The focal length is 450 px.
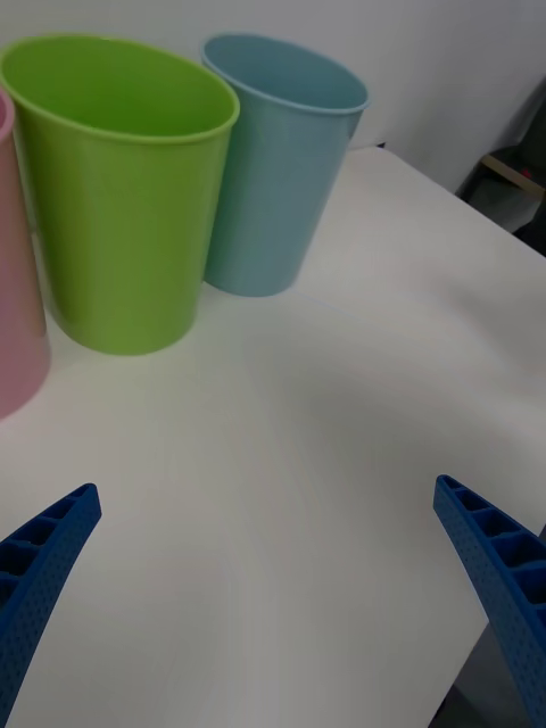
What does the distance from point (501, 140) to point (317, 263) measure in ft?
3.694

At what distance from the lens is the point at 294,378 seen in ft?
1.544

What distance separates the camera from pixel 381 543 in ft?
1.222

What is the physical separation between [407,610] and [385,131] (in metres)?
0.870

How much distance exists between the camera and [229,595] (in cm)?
32.2

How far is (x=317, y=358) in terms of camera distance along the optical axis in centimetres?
49.5

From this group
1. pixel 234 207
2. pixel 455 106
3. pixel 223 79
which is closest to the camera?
pixel 223 79

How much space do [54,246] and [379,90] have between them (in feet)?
2.293

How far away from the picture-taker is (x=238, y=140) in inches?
15.44

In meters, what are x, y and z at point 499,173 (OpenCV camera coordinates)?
(0.707, -0.597, 1.371)

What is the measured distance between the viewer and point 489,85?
1055mm

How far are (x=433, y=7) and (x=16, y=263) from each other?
815 millimetres

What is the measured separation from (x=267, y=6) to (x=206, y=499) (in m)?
0.574

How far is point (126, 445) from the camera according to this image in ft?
1.254

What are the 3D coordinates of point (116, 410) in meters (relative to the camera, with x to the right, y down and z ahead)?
(-0.139, 0.039, 0.401)

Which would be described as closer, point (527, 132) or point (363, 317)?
point (363, 317)

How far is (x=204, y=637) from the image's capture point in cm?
30.2

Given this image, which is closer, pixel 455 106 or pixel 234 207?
pixel 234 207

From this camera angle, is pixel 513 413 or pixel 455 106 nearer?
pixel 513 413

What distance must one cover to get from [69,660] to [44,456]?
0.490 feet

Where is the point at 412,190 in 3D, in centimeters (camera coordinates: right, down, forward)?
(25.5, -31.9, 80.6)

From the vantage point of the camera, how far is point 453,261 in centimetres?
69.1

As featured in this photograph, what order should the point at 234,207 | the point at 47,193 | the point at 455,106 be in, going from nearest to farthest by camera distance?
1. the point at 47,193
2. the point at 234,207
3. the point at 455,106
